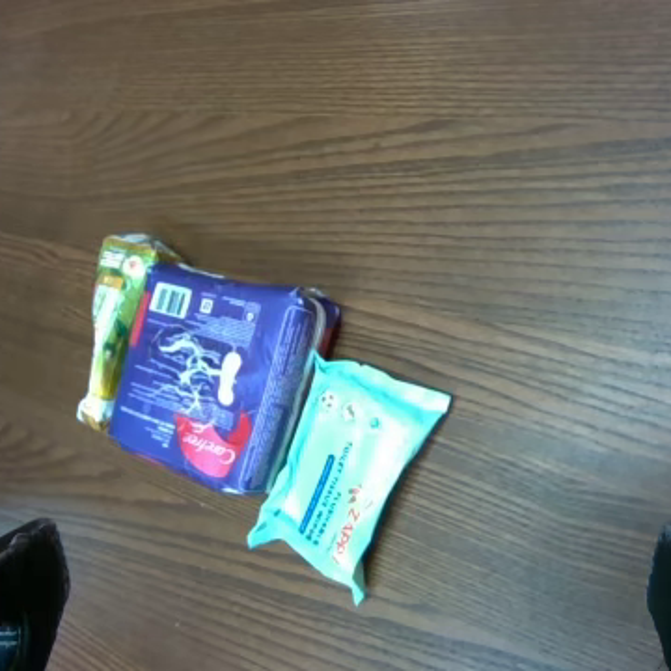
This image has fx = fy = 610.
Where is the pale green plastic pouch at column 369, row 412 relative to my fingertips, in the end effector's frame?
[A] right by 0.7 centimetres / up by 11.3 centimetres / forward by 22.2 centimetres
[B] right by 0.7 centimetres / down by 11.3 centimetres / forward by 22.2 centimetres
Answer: [B] right by 0.7 centimetres / down by 11.3 centimetres / forward by 22.2 centimetres
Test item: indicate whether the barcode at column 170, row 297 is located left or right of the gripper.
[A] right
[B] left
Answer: [B] left
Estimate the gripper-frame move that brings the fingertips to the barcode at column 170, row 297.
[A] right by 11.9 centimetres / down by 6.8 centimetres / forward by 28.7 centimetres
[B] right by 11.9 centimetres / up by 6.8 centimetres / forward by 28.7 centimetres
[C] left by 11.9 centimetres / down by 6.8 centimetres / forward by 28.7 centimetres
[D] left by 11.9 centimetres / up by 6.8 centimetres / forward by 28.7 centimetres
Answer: [C] left by 11.9 centimetres / down by 6.8 centimetres / forward by 28.7 centimetres
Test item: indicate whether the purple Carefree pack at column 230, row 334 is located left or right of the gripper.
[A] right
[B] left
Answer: [B] left
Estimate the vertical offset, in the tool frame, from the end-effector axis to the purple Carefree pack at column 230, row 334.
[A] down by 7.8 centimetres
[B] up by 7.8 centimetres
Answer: [A] down by 7.8 centimetres
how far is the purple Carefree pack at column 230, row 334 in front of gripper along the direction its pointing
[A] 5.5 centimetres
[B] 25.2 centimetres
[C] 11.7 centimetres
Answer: [B] 25.2 centimetres
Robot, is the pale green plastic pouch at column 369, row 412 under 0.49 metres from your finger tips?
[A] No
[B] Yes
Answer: [B] Yes
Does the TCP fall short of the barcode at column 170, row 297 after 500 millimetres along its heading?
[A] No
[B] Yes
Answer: [A] No
